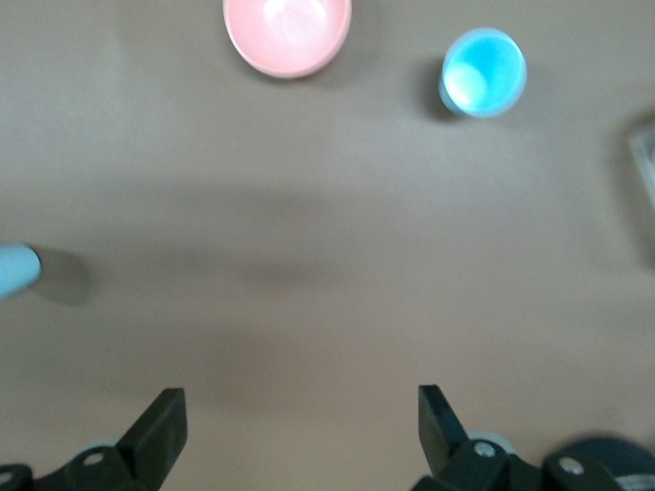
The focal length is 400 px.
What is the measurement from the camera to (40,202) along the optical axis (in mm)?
537

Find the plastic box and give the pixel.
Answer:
[647,162]

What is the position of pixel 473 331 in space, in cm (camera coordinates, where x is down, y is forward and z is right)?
(11.2, 52.2, 18.9)

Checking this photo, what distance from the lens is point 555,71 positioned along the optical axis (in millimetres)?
453

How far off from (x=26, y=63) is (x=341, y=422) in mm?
636

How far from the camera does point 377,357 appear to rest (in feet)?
1.77

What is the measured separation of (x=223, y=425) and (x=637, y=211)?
62.3 centimetres

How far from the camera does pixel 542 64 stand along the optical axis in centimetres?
45.3

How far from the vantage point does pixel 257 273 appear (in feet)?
1.74

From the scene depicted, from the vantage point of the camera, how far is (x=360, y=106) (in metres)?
0.48

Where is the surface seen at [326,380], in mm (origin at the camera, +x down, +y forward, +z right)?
(186, 555, -4)

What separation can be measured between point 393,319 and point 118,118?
0.44 meters

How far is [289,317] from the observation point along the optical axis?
54.1cm

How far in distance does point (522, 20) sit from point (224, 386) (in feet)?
1.98

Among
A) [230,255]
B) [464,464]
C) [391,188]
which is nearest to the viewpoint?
[464,464]

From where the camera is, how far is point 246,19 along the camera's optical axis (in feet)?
1.44

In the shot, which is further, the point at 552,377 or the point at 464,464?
the point at 552,377

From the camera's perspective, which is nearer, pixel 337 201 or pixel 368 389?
pixel 337 201
